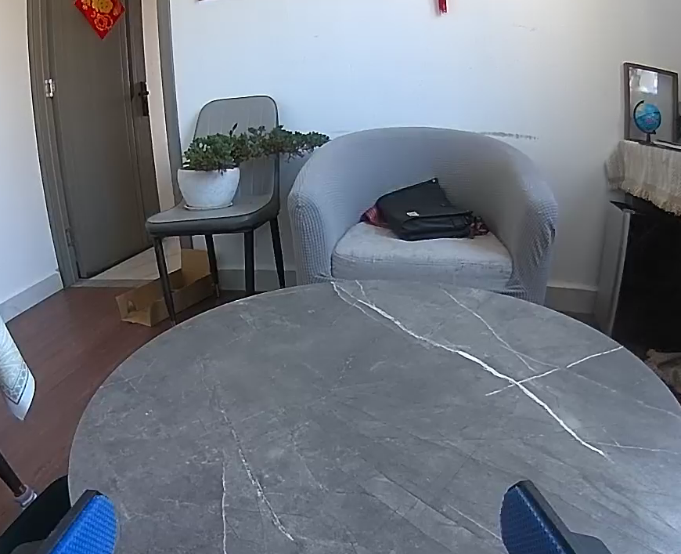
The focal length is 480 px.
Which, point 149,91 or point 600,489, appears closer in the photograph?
point 600,489

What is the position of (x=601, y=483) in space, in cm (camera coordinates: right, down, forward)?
(16.3, 11.9, 24.3)

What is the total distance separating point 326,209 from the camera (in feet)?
4.119

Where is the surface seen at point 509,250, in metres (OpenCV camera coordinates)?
(0.456, -0.081, 1.245)

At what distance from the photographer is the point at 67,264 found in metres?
2.309

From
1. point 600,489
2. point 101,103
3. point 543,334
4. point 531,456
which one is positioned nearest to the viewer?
point 600,489

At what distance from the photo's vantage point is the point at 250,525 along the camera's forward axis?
23.0 centimetres

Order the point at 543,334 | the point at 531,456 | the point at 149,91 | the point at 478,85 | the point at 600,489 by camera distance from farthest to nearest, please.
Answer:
the point at 149,91 > the point at 478,85 > the point at 543,334 > the point at 531,456 > the point at 600,489

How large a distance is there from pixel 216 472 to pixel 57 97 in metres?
2.557

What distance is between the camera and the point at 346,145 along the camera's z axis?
156.2cm

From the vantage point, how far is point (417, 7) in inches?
61.44

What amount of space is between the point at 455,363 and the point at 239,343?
0.649 feet

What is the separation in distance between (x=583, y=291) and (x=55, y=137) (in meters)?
2.595

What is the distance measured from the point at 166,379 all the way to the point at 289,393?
11.1 centimetres

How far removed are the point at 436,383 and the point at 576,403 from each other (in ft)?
0.372

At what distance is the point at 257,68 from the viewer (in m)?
1.759

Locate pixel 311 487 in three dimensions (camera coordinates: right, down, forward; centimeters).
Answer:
(-1.6, 12.1, 25.9)

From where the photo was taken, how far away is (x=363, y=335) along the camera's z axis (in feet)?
1.468

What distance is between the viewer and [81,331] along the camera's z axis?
174.8 cm

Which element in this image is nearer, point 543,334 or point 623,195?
point 543,334

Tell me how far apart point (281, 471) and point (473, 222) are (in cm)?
123.6

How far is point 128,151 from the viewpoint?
2.684 metres

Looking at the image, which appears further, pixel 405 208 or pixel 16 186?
pixel 16 186
